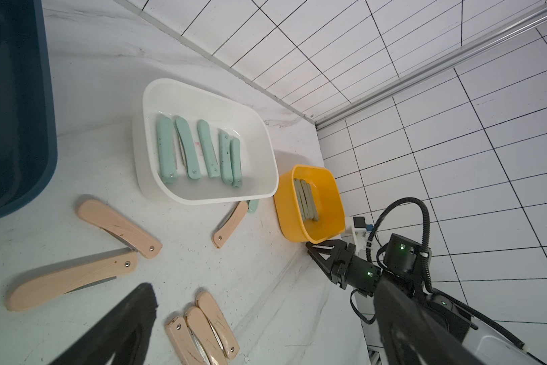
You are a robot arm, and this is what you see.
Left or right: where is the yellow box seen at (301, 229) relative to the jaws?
right
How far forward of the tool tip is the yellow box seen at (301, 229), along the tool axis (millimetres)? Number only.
286
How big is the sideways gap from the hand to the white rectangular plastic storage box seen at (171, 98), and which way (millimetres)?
left: 129
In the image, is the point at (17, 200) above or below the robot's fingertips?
above
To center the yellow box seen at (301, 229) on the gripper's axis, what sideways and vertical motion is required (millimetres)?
right: 83; down: 225
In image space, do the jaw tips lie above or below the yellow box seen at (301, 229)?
below
